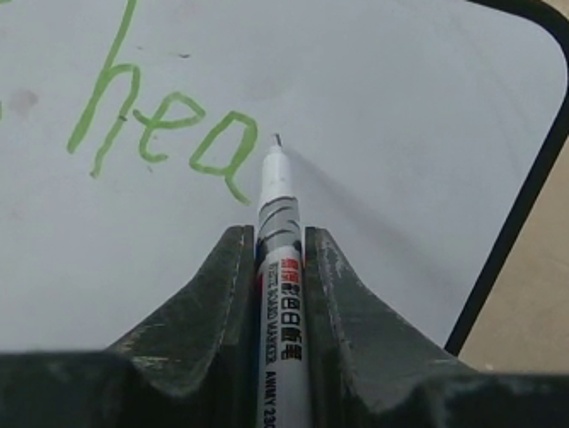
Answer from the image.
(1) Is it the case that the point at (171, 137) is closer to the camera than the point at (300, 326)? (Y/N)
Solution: N
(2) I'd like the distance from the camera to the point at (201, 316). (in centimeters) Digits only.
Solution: 9.5
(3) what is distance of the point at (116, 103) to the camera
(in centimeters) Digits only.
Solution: 20.3
